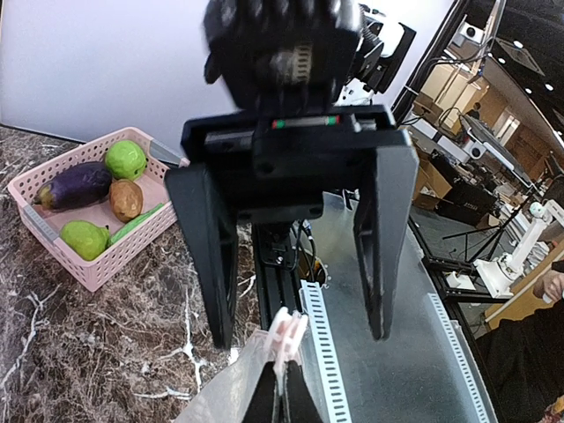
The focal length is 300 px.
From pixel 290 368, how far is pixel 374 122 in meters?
0.112

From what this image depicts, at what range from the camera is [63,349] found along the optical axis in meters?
0.290

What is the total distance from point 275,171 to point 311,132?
23 mm

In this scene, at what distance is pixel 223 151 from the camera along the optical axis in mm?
141

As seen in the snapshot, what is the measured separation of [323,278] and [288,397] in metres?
0.525

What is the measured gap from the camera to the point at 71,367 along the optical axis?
0.279 metres

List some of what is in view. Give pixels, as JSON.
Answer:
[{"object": "zipper", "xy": [285, 339]}]

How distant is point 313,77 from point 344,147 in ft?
0.120

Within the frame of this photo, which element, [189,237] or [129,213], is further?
[129,213]

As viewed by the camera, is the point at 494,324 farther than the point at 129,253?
Yes

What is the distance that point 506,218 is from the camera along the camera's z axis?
354.2 cm

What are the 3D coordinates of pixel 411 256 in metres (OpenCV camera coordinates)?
(0.377, 0.119, 0.771)

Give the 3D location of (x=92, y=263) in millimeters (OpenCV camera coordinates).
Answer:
(-219, 61, 315)

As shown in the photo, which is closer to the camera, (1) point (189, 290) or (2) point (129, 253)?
(2) point (129, 253)

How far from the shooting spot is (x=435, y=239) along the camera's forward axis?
2734mm

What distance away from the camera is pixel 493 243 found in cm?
285.5

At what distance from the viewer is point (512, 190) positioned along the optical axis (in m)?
4.039

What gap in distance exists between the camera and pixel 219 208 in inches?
5.51
